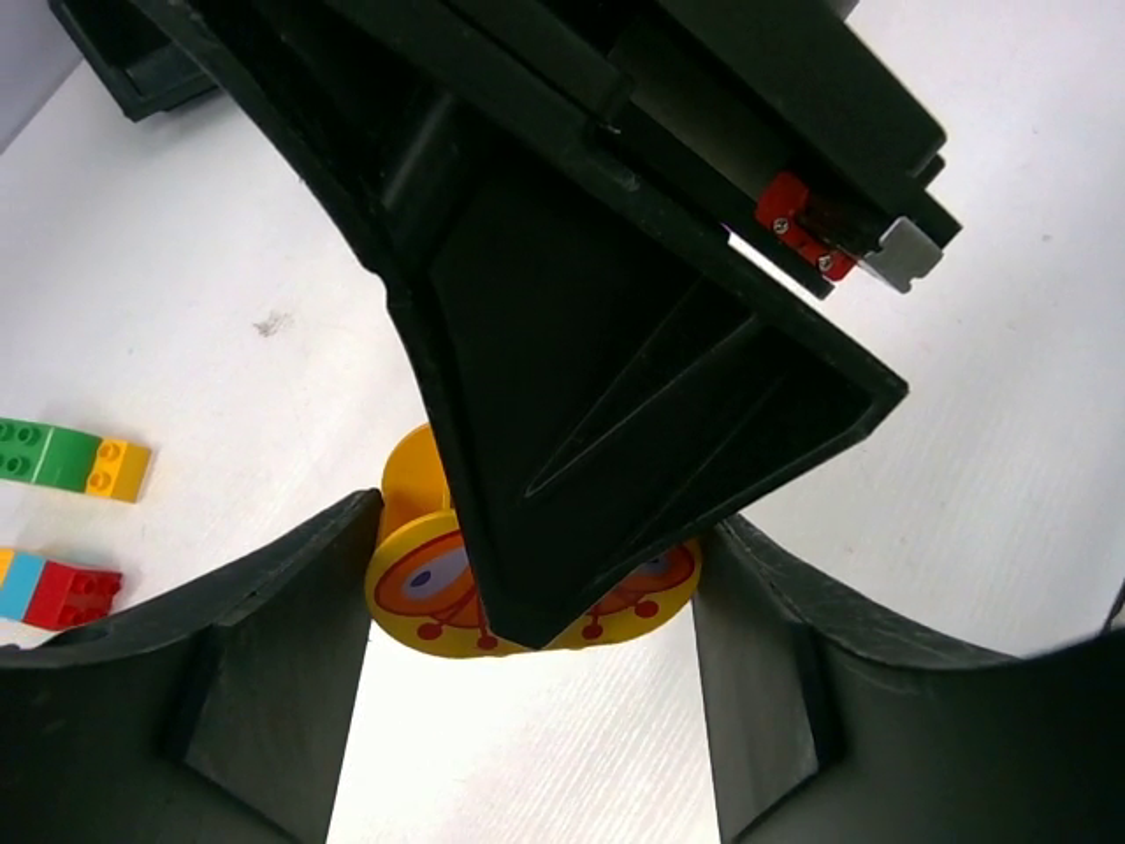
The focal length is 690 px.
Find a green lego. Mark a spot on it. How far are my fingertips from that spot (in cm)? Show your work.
Where the fingertips would meet: at (530, 511), depth ≈ 14.9 cm
Green lego: at (44, 456), depth ≈ 35.0 cm
Forward = object depth - fingertip depth = 35.0 - 14.9 = 20.1 cm
Right of the fingertips ≈ -25.8 cm
Down from the fingertips ≈ -0.5 cm
Distance = √(forward² + right² + down²) = √(20.1² + (-25.8)² + (-0.5)²) = 32.7 cm
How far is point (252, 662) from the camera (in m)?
0.086
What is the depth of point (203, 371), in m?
0.395
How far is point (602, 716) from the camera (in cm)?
31.6
